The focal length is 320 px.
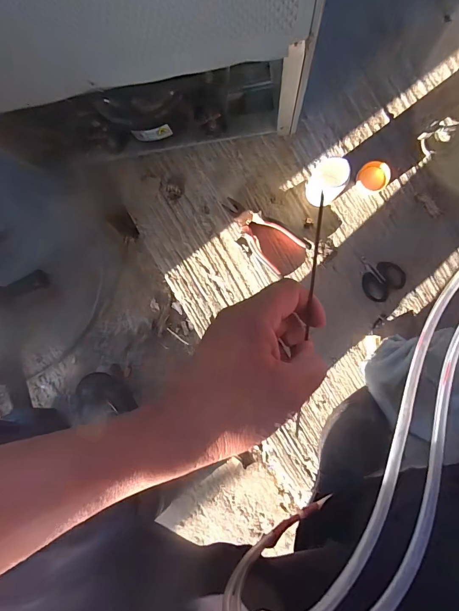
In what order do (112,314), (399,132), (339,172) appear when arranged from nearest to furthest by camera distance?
1. (339,172)
2. (399,132)
3. (112,314)

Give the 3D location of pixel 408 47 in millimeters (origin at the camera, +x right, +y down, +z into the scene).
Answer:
(282, -406, 510)

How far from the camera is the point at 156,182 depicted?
1.876ft

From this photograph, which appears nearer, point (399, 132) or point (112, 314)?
point (399, 132)

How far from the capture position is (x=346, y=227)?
1.794ft

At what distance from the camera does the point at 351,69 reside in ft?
1.699

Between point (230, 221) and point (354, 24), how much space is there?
35.1 cm

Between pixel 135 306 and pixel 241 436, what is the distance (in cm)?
47.5

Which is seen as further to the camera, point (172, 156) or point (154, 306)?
point (154, 306)

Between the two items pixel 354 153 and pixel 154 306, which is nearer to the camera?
pixel 354 153

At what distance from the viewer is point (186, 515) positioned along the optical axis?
2.130 feet

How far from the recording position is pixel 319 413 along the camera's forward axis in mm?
585

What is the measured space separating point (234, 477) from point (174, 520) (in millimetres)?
151

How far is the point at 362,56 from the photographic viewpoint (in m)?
0.514

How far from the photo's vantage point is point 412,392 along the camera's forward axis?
274 millimetres

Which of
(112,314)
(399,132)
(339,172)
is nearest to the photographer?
(339,172)

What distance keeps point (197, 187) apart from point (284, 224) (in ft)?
0.539

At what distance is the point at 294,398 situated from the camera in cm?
20.1

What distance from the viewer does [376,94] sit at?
1.708 ft

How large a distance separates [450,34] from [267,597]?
0.850 meters

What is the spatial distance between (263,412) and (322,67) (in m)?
0.566

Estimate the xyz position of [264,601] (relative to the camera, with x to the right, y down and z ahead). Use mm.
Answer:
(43, 370, 405)

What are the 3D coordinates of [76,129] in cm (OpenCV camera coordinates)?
(-25.0, -28.8, 52.9)
